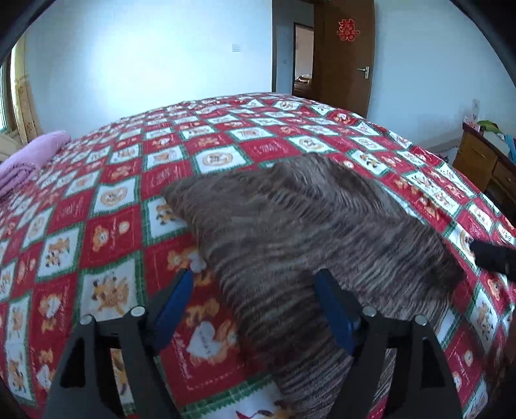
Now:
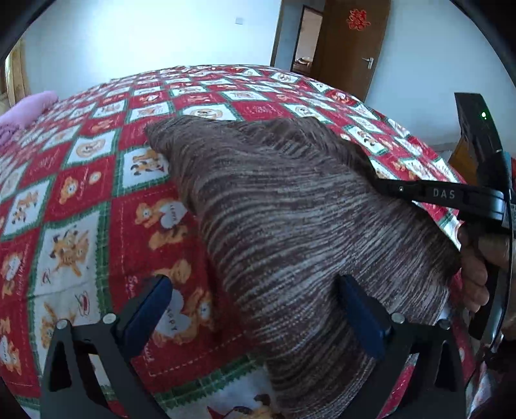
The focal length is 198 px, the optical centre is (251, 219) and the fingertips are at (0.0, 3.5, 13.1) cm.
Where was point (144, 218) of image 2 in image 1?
[176, 264]
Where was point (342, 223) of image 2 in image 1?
[332, 261]
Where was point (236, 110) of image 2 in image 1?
[245, 151]
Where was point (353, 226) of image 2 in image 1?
[346, 260]
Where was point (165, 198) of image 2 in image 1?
[191, 246]
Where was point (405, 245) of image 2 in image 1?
[402, 272]
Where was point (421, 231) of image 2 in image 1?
[423, 255]
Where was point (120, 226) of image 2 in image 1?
[154, 272]
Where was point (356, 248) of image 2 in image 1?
[351, 279]
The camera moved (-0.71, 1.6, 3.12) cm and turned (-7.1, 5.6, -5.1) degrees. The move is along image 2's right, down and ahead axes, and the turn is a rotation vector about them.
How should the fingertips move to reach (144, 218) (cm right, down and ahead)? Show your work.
Same point in image 1: (176, 264)
Lens distortion: too large to triangulate
Estimated depth ≈ 14.6 cm
Right of the camera ≈ -8.8 cm
Down from the camera ≈ -0.1 cm
From the fingertips = (right, down, depth) − fingertips = (-8.8, -0.1, 14.6) − (0.0, 3.5, 13.1) = (-8.8, -3.6, 1.5) cm
Between the fingers? no
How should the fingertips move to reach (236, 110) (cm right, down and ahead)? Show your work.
Same point in image 1: (245, 151)
Lens distortion: too large to triangulate
Estimated depth ≈ 29.0 cm
Right of the camera ≈ -2.5 cm
Down from the camera ≈ -18.1 cm
From the fingertips = (right, down, depth) − fingertips = (-2.5, -18.1, 29.0) − (0.0, 3.5, 13.1) = (-2.5, -21.6, 15.9) cm
Between the fingers? no
